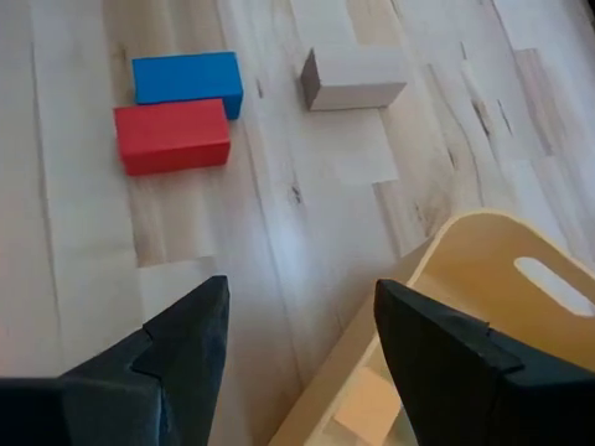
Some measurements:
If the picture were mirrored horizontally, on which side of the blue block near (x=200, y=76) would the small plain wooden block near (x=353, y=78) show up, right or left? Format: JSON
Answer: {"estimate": "left"}
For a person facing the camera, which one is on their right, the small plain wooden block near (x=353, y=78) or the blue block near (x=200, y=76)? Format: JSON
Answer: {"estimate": "the blue block"}
